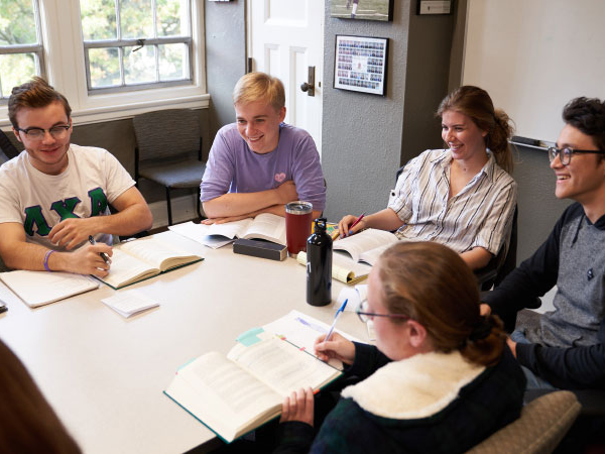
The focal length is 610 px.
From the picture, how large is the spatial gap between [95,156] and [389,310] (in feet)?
5.11

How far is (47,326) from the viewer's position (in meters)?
1.58

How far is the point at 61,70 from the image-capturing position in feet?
12.5

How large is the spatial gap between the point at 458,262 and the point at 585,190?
0.74 m

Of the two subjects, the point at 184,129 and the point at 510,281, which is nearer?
the point at 510,281

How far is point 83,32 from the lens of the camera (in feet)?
12.8

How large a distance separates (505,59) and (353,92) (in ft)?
2.89

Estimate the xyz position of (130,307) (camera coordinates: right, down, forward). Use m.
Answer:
(-0.47, 0.22, 1.66)

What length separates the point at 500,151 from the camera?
221cm

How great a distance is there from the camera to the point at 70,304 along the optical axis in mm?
1703

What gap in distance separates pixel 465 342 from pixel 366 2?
2.62 m

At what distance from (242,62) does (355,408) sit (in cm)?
354

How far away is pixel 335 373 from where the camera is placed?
4.57ft

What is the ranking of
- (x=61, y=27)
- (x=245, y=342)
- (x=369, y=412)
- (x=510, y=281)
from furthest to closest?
(x=61, y=27)
(x=510, y=281)
(x=245, y=342)
(x=369, y=412)

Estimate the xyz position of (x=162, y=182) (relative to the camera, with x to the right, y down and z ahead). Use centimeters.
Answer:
(-89, -29, 389)

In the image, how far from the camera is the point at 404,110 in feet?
10.7

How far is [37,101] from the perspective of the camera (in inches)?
79.8

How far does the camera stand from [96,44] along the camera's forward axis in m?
3.97

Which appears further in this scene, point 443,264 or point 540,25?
point 540,25

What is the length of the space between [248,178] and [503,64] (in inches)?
58.7

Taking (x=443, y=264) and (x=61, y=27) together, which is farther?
(x=61, y=27)

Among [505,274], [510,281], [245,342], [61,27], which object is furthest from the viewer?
[61,27]

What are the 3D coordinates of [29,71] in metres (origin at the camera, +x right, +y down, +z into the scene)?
(-1.68, -0.96, 3.75)
